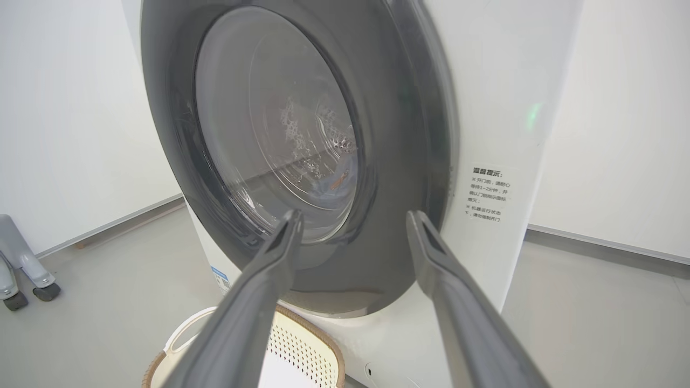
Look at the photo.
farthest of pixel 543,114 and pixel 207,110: Pixel 207,110
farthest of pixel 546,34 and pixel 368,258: Pixel 368,258
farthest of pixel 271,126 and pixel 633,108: Pixel 633,108
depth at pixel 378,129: 8 in
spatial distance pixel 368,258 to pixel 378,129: 5 in
